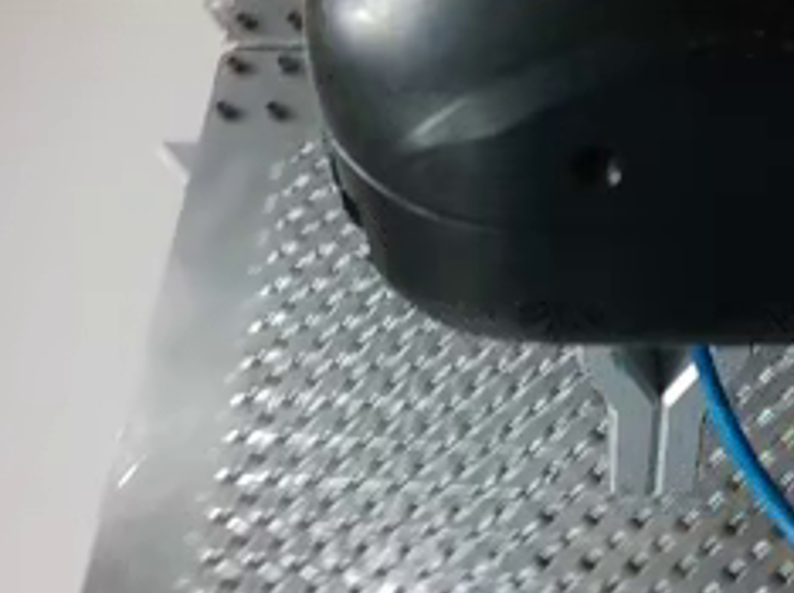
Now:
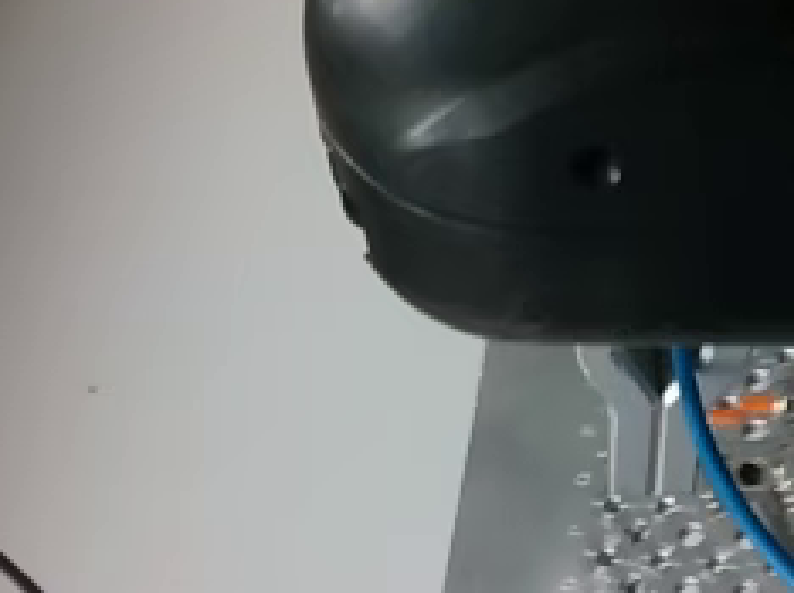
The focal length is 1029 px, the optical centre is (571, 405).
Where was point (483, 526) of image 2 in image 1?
out of view
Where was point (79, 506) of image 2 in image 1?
out of view
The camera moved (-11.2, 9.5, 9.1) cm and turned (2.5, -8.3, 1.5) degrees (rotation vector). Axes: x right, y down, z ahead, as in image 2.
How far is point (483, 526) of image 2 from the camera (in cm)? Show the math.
Same point in image 1: out of view, so can't triangulate
Depth by eye ≈ 39.2 cm
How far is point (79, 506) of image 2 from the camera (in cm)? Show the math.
Same point in image 1: out of view, so can't triangulate
Depth by eye ≈ 130.2 cm
